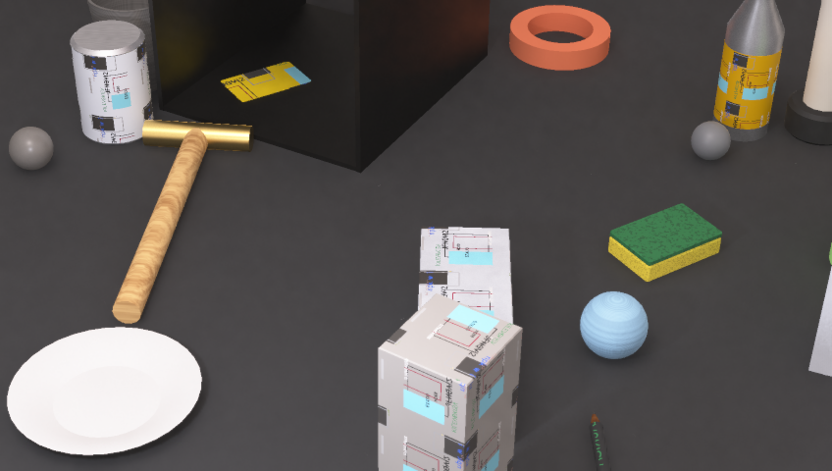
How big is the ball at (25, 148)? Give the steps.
True size: about 4.2 cm
Edge pixels: (9, 148), (53, 148)
Size in pixels = 53 - 9 = 44 px
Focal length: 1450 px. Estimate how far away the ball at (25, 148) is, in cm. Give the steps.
Depth = focal length * true size / size in pixels = 1450 * 4.2 / 44 = 138.4 cm
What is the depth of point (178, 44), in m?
1.539
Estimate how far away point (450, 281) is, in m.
1.194
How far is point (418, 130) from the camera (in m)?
1.526
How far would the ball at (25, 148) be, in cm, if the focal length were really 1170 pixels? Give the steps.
Depth = focal length * true size / size in pixels = 1170 * 4.2 / 44 = 111.7 cm
